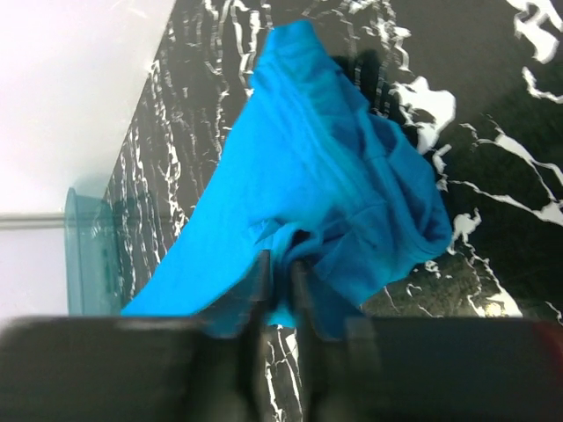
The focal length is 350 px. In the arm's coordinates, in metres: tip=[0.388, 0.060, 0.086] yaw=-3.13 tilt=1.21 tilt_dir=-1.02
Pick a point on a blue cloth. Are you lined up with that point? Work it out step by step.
Blue cloth: at (319, 179)
Going straight down, the gripper lands at: (386, 253)
Gap right in the picture ≈ -0.002 m
Gap up in the picture ≈ 0.037 m
Picture right, in the arm's axes = (cos(yaw), sin(yaw)) = (cos(-3.13), sin(-3.13)) = (-1.000, -0.012)
Picture up, in the arm's axes = (-sin(yaw), cos(yaw)) = (0.012, -1.000)
Move = gap right × picture right + gap up × picture up = -0.002 × (-1.000, -0.012) + 0.037 × (0.012, -1.000) = (0.002, -0.037) m
Target = tip + move = (0.388, 0.060) + (0.002, -0.037) = (0.390, 0.023) m
Length of the move = √(0.002² + (-0.037)²) = 0.037 m
Lined up (within 0.02 m)? 0.037 ≥ 0.02, so no
